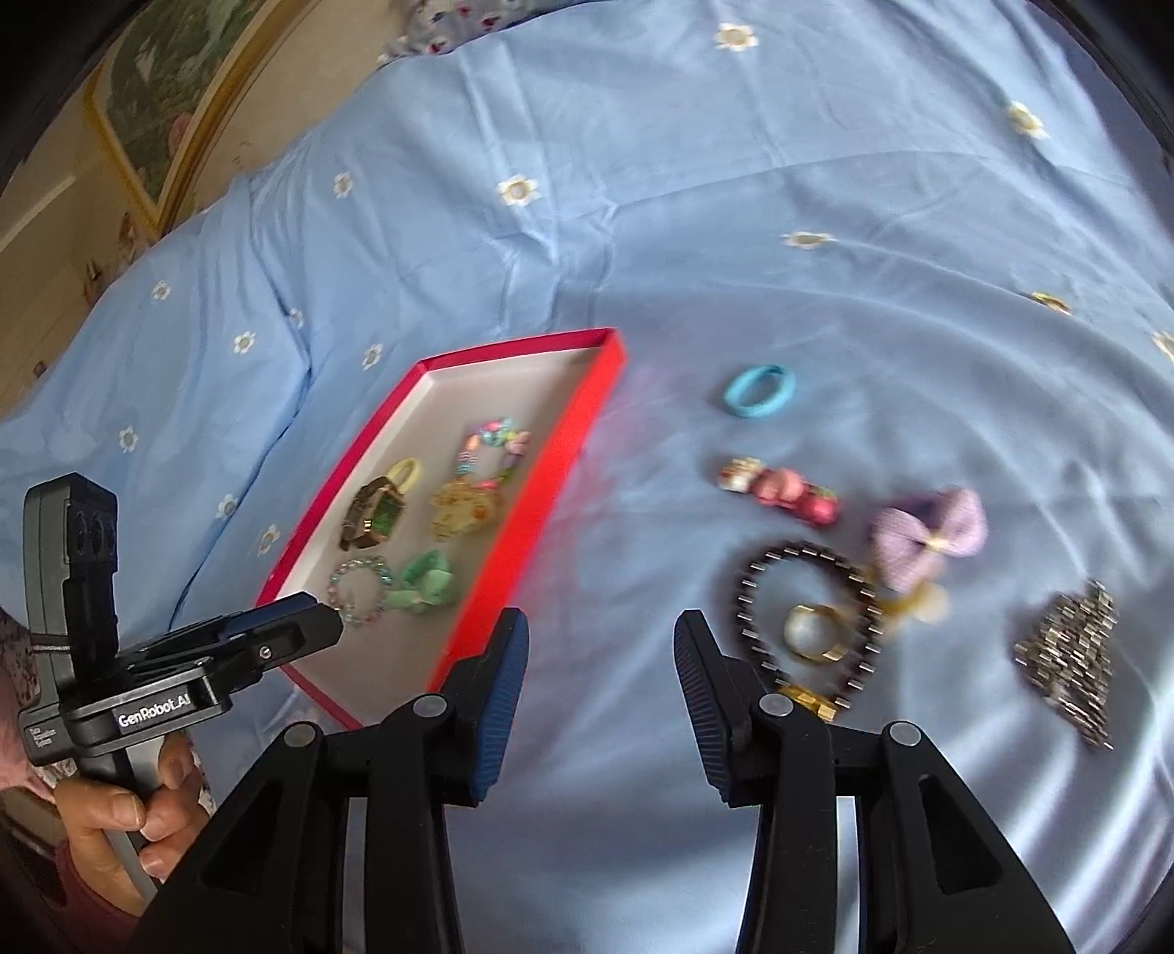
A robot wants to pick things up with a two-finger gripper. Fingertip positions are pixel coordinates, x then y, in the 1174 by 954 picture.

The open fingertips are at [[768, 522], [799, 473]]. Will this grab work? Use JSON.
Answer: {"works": true}

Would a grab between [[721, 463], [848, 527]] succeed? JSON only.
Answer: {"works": true}

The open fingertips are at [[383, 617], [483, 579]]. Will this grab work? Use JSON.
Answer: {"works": true}

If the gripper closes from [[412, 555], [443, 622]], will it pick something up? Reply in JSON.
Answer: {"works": true}

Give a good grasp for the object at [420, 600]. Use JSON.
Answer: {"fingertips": [[389, 619], [464, 556]]}

